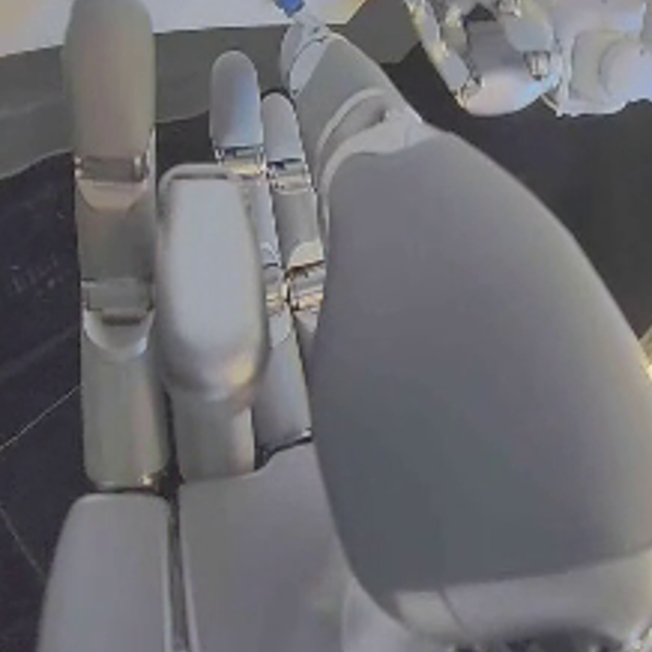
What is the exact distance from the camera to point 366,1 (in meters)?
0.386

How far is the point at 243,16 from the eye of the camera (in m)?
0.269

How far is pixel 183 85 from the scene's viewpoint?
0.303m

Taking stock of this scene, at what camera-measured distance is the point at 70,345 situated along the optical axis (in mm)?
691

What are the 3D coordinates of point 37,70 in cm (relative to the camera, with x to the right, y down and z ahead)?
(-17.3, -10.4, 18.4)

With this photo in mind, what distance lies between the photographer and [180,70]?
28.0cm

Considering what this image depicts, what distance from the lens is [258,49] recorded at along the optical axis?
0.335 metres

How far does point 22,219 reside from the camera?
0.656 metres

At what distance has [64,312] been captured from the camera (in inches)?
27.12

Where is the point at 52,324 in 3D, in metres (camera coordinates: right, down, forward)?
(-0.503, 0.025, 0.673)

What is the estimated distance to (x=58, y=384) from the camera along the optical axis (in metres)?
0.670
